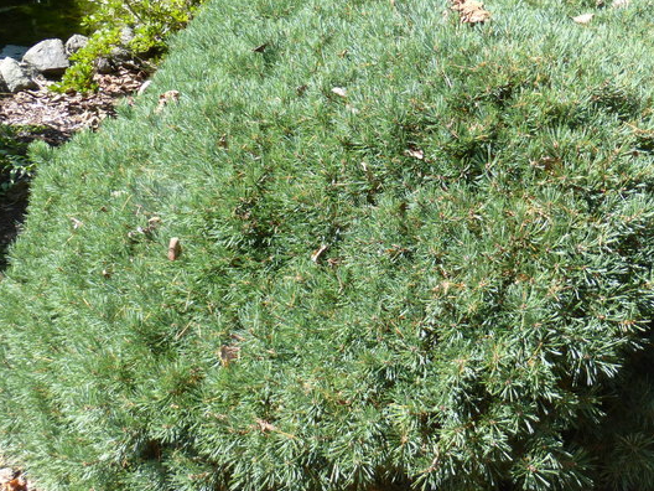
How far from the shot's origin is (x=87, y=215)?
249 centimetres

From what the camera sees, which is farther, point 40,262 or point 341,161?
point 40,262

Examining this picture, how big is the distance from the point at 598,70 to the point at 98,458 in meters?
2.04

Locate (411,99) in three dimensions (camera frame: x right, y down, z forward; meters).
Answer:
(0.28, -0.47, 2.09)

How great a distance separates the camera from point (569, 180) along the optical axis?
192 centimetres

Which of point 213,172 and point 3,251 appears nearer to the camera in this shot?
point 213,172

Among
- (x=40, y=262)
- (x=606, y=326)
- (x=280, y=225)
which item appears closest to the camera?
(x=606, y=326)

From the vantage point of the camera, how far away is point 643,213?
187cm

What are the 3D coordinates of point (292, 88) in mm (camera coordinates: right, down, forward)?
(-122, -570, 2366)

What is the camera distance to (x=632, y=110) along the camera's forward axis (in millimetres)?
2032

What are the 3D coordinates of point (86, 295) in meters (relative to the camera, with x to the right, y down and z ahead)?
(-0.82, 0.17, 2.23)

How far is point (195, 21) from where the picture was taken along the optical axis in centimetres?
337

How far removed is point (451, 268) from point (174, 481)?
111cm

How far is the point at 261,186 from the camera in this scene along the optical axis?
2193 mm

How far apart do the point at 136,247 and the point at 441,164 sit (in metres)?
1.09

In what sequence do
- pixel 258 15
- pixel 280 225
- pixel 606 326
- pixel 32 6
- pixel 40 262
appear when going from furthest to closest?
pixel 32 6 > pixel 258 15 > pixel 40 262 > pixel 280 225 > pixel 606 326

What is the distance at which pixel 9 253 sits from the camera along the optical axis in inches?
112

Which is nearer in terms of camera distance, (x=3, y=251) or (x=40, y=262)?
(x=40, y=262)

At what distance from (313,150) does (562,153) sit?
0.80m

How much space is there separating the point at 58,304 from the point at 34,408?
376 millimetres

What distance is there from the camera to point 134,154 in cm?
262

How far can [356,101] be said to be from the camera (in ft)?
7.18

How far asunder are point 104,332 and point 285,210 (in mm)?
716
